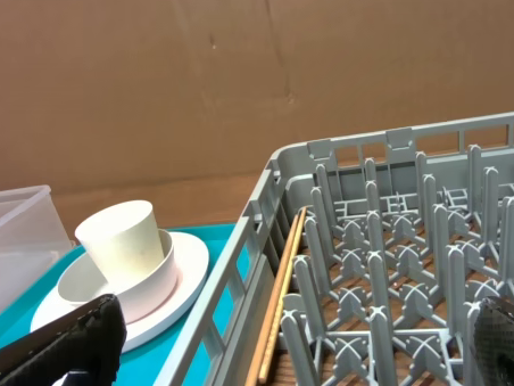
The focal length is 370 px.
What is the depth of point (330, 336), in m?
0.291
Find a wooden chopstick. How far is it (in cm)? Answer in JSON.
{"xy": [276, 289], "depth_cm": 33.6}
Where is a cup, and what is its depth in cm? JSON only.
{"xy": [117, 236], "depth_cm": 35.3}
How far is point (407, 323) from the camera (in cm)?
28.9
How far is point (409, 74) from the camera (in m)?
0.551
